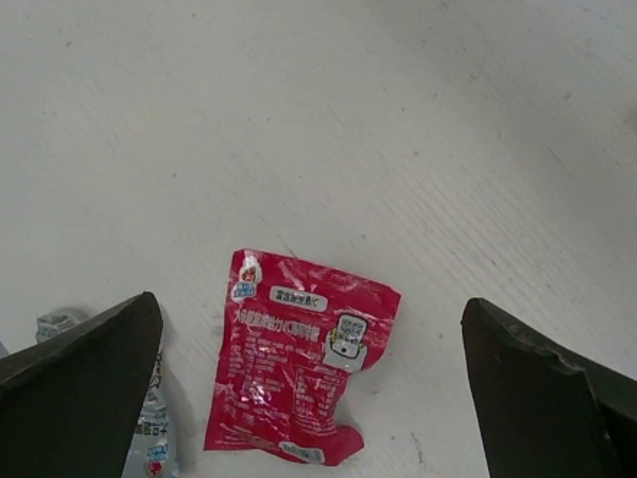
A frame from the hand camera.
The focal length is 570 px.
Prompt: Next, the distance between the point at (540, 361) and the red-pink packet located at (298, 370). (Unit: meters) No need to be exact. Digits only.
Response: 0.19

Prompt: camera to the red-pink packet located at (298, 370) distance pls
(Unit: meters) No need to be exact. Digits only.
Response: 0.27

Prompt: Does the point at (304, 368) appear closer to the camera than the point at (540, 361) in this picture?
Response: no

Prompt: Which of these two is further from the camera: the point at (20, 55), the point at (604, 55)?
Response: point at (20, 55)

Prompt: Guess how far the point at (530, 185) is from the lens. (Unit: meters) No need to be exact. Digits only.
Response: 0.28

Prompt: Depth to the point at (569, 256), please. (Unit: meters) No need to be exact. Digits only.
Response: 0.27

